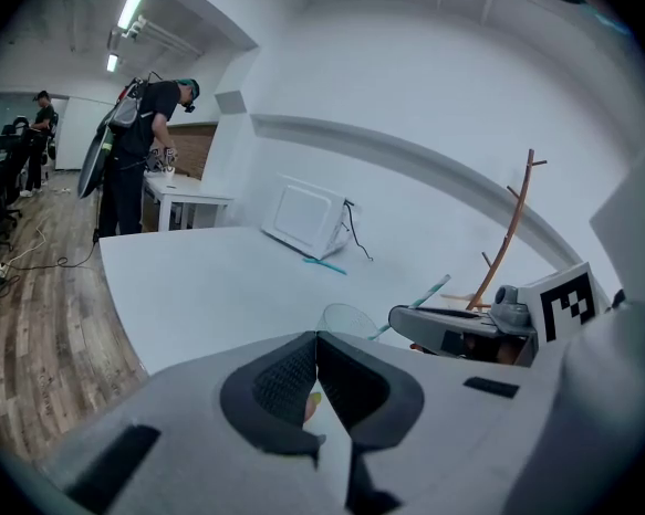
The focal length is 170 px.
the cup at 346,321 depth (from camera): 221 mm
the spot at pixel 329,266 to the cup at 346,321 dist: 392 mm
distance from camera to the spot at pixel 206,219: 1420 mm
